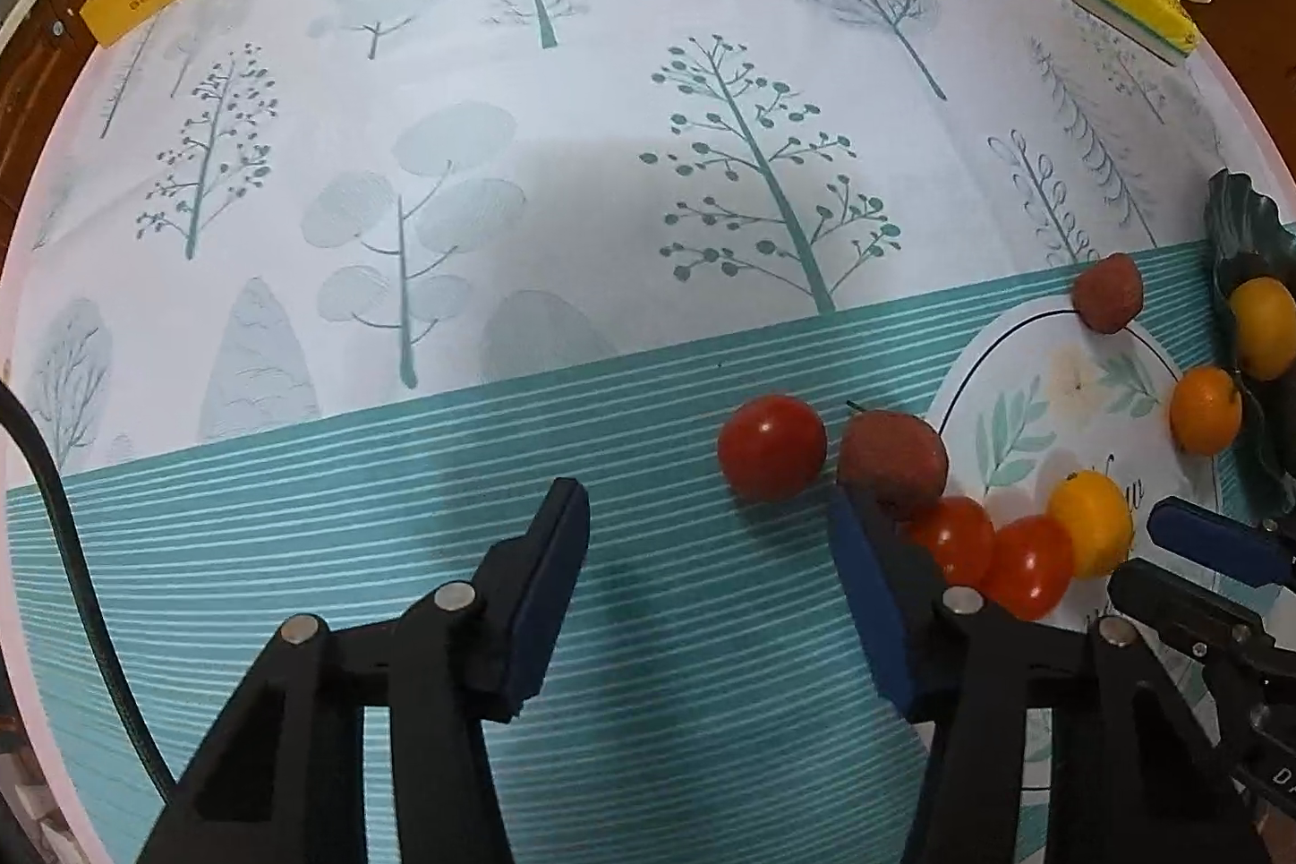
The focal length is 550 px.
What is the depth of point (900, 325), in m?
0.168
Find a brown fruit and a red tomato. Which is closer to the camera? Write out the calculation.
Brown fruit: pixel (1109, 290), depth ≈ 16.2 cm
Red tomato: pixel (771, 448), depth ≈ 12.8 cm
Depths: 12.8 < 16.2
Answer: red tomato
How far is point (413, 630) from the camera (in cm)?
6.4
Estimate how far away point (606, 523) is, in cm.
13.7
